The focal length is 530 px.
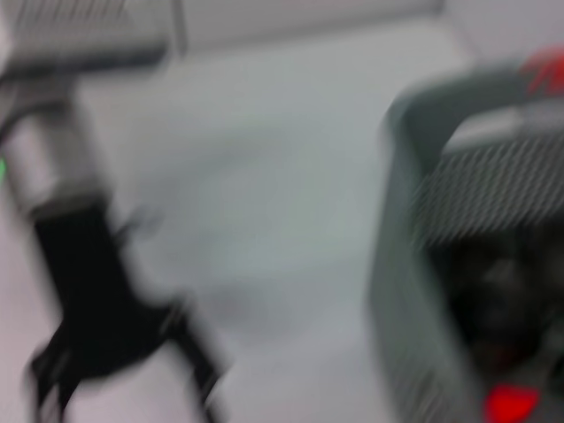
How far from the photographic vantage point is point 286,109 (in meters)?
0.618

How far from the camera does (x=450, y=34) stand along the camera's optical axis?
69.7cm

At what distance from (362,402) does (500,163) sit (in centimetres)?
21.6

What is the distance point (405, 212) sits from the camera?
0.331m

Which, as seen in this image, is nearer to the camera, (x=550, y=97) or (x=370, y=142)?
(x=550, y=97)

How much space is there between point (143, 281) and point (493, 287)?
0.964 feet

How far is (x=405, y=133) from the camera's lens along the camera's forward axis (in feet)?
1.100

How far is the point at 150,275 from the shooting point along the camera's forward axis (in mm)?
487

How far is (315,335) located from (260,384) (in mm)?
60

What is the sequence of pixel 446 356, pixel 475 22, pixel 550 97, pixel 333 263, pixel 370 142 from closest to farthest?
1. pixel 446 356
2. pixel 550 97
3. pixel 333 263
4. pixel 370 142
5. pixel 475 22

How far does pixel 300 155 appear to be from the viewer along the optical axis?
57.3 cm

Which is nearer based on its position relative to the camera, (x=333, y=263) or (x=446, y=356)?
(x=446, y=356)

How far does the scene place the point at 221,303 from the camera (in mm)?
467

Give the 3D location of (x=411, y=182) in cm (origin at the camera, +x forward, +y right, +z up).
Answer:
(30.7, 7.4, 1.6)

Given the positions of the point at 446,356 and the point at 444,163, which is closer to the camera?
the point at 446,356

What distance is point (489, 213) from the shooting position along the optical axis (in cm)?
47.1

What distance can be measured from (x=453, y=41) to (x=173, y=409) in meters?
0.550

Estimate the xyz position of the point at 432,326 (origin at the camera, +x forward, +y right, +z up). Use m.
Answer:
(0.316, 0.089, -0.068)

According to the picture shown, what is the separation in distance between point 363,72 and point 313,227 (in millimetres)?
243

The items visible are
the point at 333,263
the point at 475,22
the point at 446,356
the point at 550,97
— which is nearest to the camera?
the point at 446,356

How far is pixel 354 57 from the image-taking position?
2.209 ft

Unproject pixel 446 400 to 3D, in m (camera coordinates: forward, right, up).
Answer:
(0.315, 0.096, -0.111)

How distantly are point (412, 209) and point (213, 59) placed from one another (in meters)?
0.439
